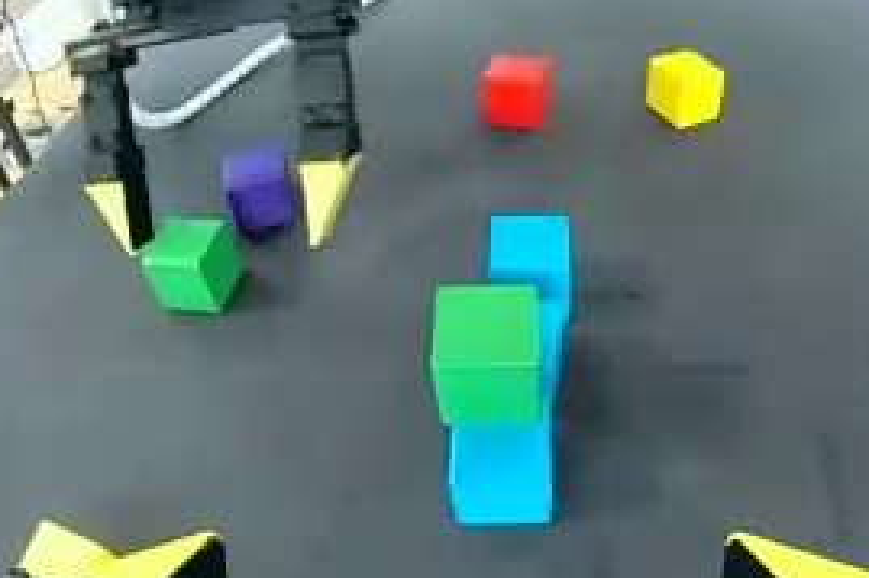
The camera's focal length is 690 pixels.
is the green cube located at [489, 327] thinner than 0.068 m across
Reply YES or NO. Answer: YES
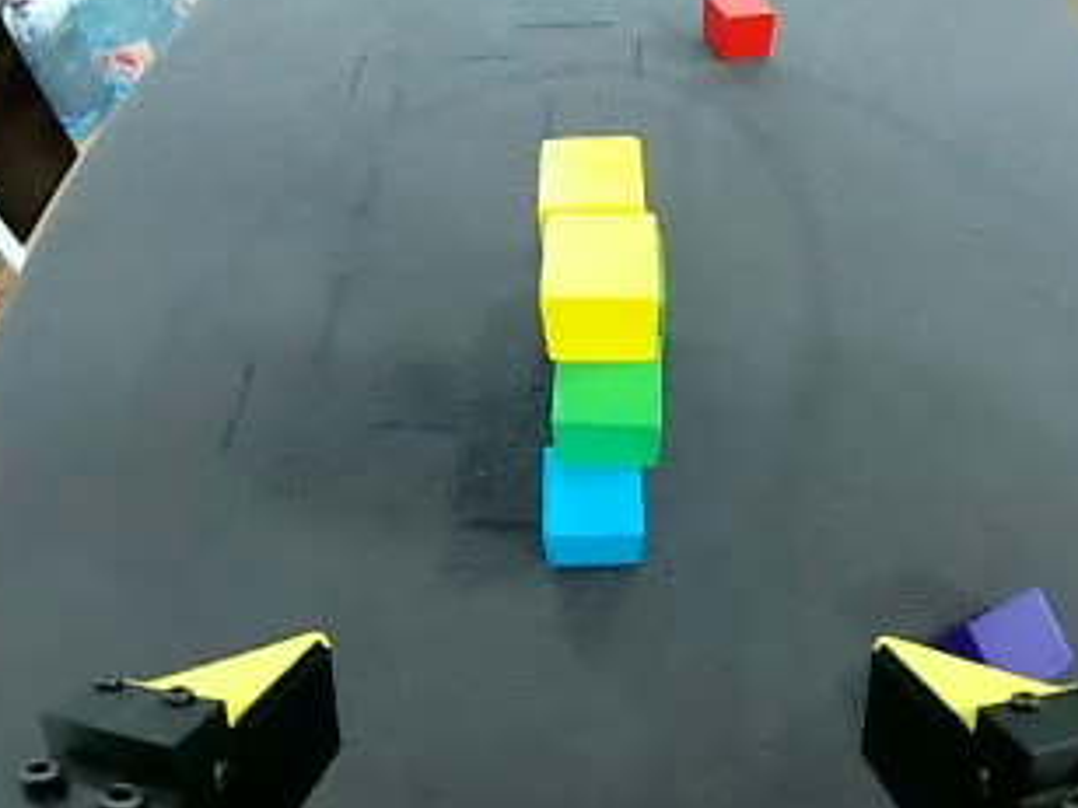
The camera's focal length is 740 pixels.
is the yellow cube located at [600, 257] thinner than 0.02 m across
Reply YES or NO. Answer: NO
